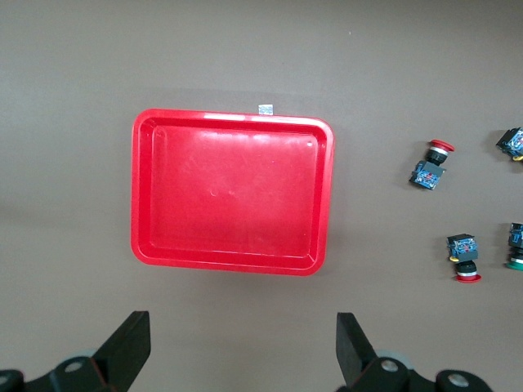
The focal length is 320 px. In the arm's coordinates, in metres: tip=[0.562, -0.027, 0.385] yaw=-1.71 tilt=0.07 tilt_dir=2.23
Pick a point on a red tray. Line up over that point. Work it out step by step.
Red tray: at (231, 188)
Going straight down, the gripper lands at: (269, 203)
Offset right in the picture ~ -0.067 m
Offset up in the picture ~ 0.027 m
Picture right, in the arm's axes = (cos(yaw), sin(yaw)) = (cos(-1.71), sin(-1.71)) = (-0.139, -0.990)
Picture up, in the arm's axes = (-sin(yaw), cos(yaw)) = (0.990, -0.139)
Move = offset right * picture right + offset up * picture up = -0.067 * (-0.139, -0.990) + 0.027 * (0.990, -0.139) = (0.036, 0.063) m
Target = tip + move = (0.562, -0.027) + (0.036, 0.063) = (0.598, 0.036) m
Length of the move = sqrt(0.036**2 + 0.063**2) = 0.073 m
Lined up already (within 0.02 m)? 0.073 >= 0.02, so no
